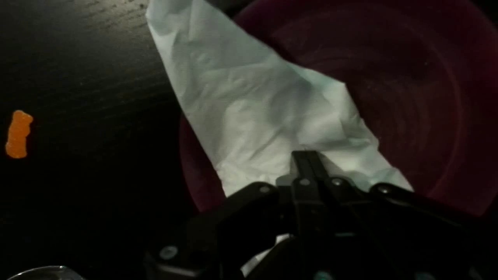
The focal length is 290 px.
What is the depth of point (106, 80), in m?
0.18
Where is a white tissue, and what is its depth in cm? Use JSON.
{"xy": [249, 101], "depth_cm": 16.6}
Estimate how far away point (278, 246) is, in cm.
9.2
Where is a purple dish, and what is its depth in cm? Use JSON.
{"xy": [400, 97], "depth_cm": 16.8}
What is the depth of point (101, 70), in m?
0.18
